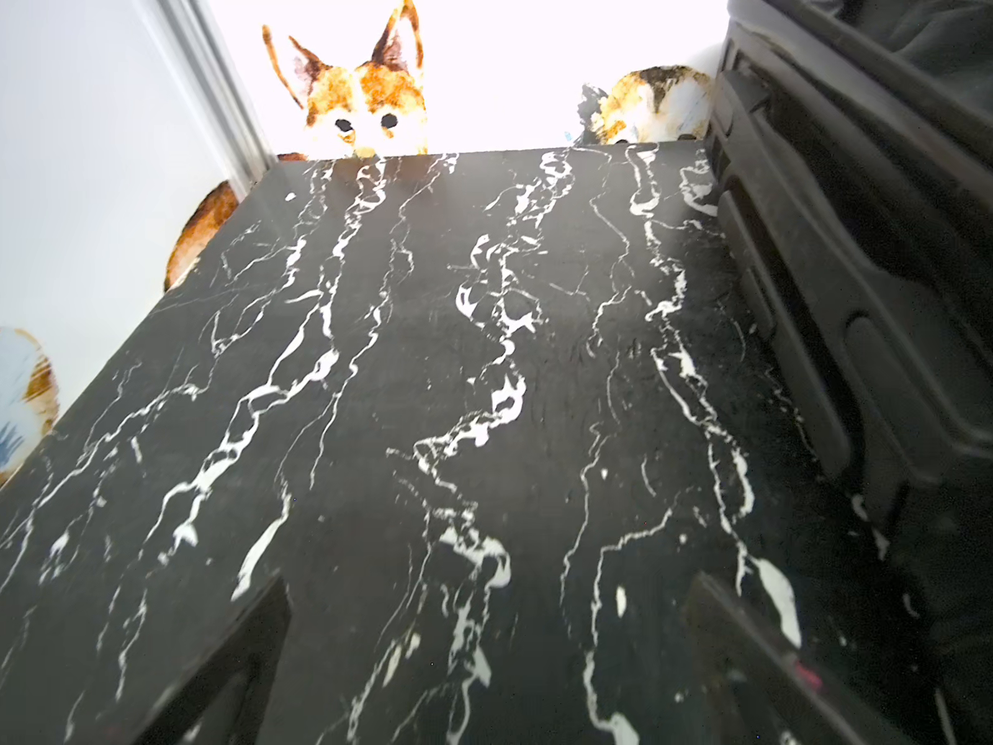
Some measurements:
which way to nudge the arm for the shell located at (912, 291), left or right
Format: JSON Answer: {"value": "right"}
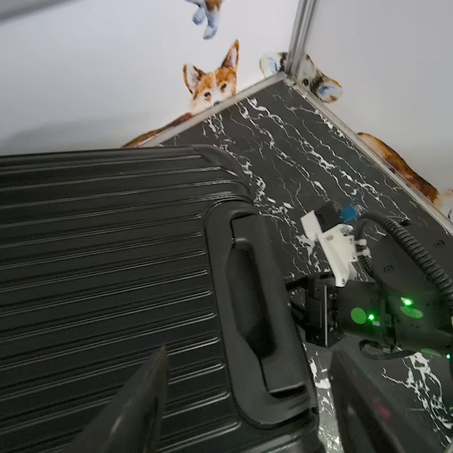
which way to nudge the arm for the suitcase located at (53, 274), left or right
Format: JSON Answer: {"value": "left"}
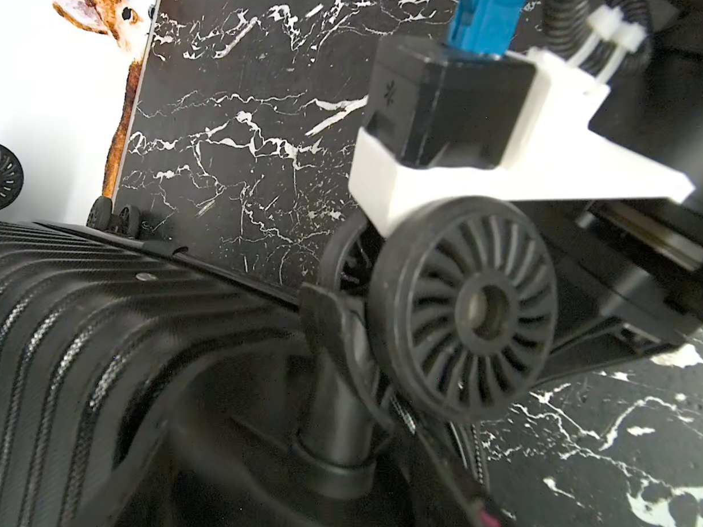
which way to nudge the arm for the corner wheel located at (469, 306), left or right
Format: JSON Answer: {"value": "right"}
